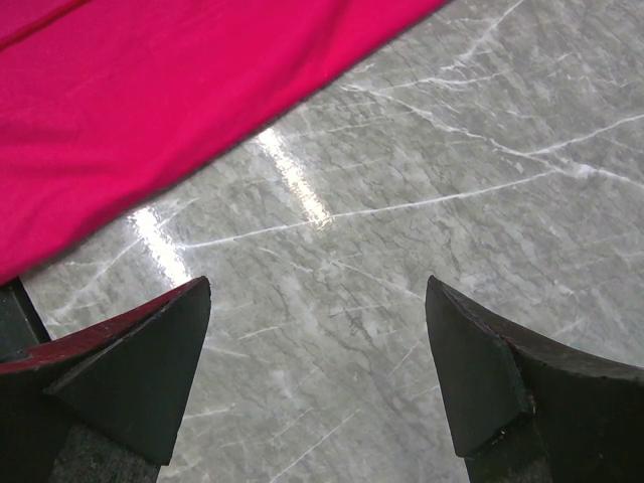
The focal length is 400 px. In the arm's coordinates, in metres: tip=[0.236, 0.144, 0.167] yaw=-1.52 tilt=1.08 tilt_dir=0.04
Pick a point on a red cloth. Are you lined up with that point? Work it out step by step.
Red cloth: at (124, 95)
Spot straight below the gripper: (320, 304)
Gap right in the image ≈ -0.165 m
Gap up in the image ≈ 0.170 m
Image right, in the arm's axes = (cos(yaw), sin(yaw)) = (cos(-1.52), sin(-1.52)) = (0.051, -0.999)
Image up, in the arm's axes = (-sin(yaw), cos(yaw)) = (0.999, 0.051)
Move = gap right × image right + gap up × image up = -0.165 × (0.051, -0.999) + 0.170 × (0.999, 0.051) = (0.161, 0.174) m
New position = tip + move = (0.236, 0.144) + (0.161, 0.174) = (0.397, 0.318) m
Length of the move = √(0.161² + 0.174²) = 0.237 m
Lined up (within 0.02 m)? 0.237 ≥ 0.02, so no
